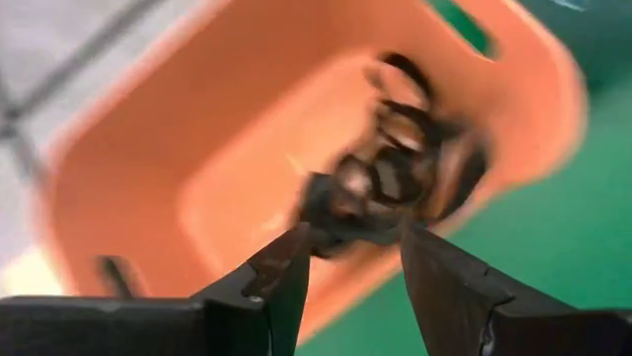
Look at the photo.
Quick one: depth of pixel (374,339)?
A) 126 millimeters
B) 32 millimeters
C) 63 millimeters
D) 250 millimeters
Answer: D)
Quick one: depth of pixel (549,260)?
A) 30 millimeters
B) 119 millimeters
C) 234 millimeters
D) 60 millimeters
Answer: C)
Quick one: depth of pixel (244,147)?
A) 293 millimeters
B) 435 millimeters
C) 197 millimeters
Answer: A)
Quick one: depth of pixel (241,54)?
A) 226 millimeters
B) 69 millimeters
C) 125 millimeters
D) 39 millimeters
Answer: A)
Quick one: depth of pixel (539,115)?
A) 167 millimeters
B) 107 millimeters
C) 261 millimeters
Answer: A)
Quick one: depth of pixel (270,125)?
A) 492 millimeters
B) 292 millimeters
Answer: B)
